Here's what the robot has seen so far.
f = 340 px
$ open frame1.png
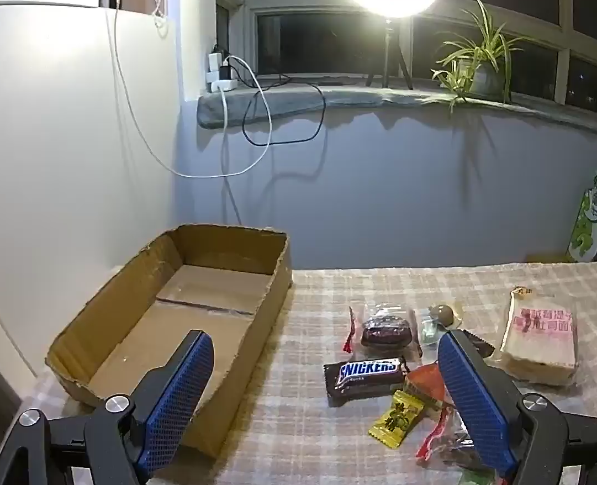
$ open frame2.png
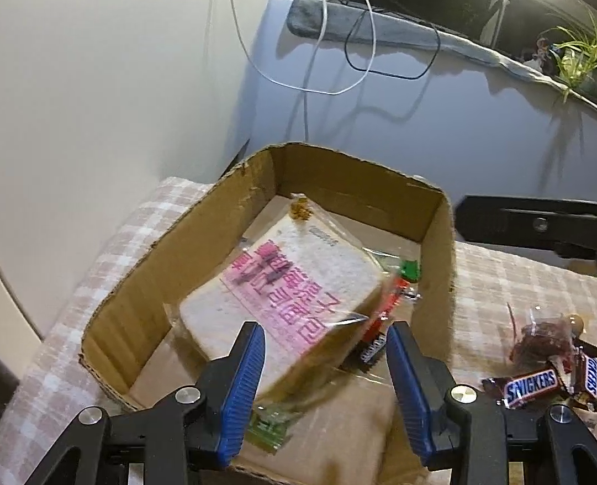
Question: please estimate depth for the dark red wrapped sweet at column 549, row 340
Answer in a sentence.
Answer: In this image, the depth of the dark red wrapped sweet at column 549, row 340 is roughly 21.2cm.

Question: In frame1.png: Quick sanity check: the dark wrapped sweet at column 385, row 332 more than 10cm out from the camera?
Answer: yes

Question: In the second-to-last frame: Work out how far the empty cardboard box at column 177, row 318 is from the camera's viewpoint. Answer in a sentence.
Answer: The depth at the empty cardboard box at column 177, row 318 is 36.2cm.

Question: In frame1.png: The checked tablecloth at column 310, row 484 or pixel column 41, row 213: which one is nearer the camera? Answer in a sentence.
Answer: Between the checked tablecloth at column 310, row 484 and pixel column 41, row 213, the one closer to the camera is the checked tablecloth at column 310, row 484.

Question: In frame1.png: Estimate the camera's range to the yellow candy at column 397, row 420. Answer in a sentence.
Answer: The depth at the yellow candy at column 397, row 420 is 23.8cm.

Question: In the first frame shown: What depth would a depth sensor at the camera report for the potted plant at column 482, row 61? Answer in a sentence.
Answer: The camera's distance to the potted plant at column 482, row 61 comes out to 64.6cm.

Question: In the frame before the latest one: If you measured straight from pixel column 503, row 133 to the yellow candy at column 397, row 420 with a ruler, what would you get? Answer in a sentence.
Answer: The segment joining pixel column 503, row 133 and the yellow candy at column 397, row 420 has a length of 77.4cm.

